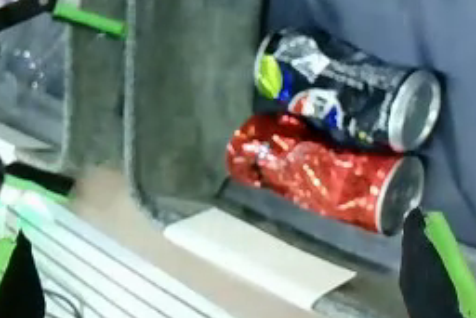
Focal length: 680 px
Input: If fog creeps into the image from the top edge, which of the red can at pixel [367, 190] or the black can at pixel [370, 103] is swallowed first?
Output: the black can
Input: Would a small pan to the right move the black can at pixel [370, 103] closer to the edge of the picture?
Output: no
